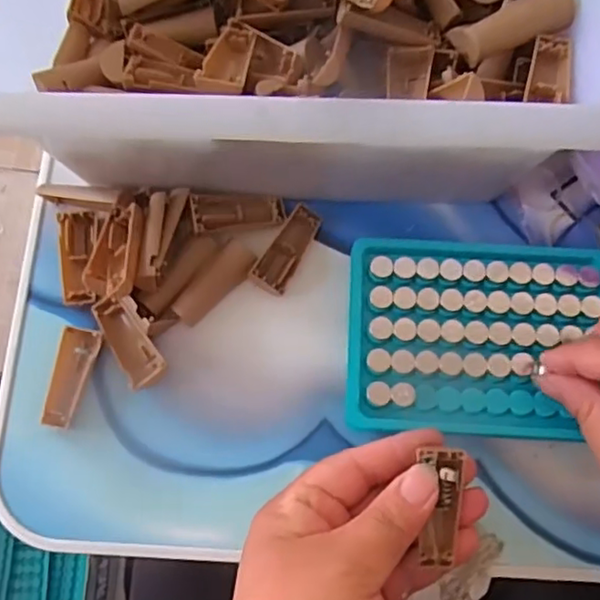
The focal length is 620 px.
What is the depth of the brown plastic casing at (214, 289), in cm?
32.2
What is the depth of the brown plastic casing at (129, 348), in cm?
31.3
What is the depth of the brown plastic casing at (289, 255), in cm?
32.6
